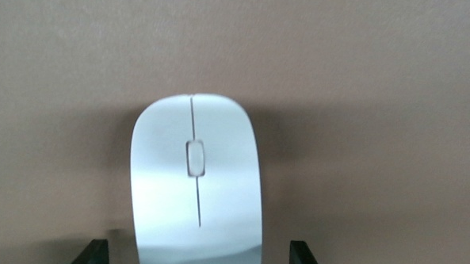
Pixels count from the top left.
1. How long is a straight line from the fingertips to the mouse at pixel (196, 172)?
The mouse is 2.2 inches away.
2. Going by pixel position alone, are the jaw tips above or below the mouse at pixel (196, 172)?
The jaw tips appear below the mouse at pixel (196, 172) in the photo.
